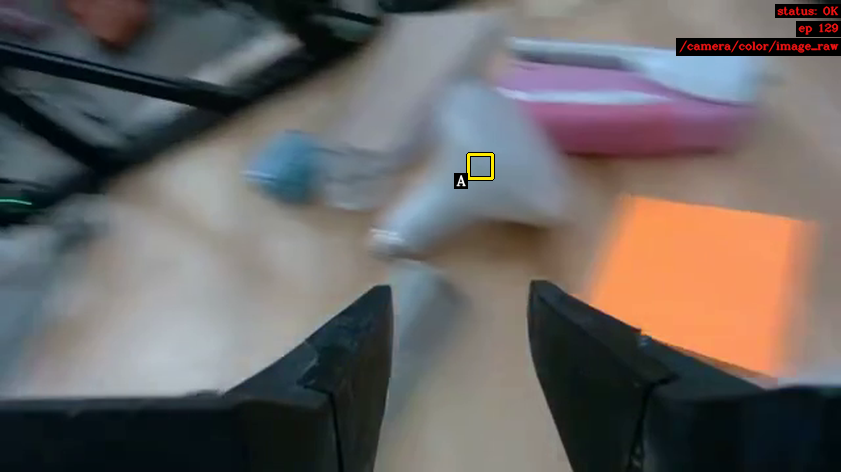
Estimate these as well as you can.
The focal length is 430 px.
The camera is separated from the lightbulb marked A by 21.1 cm.
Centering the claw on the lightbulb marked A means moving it 1.8 cm right and 1.4 cm up.
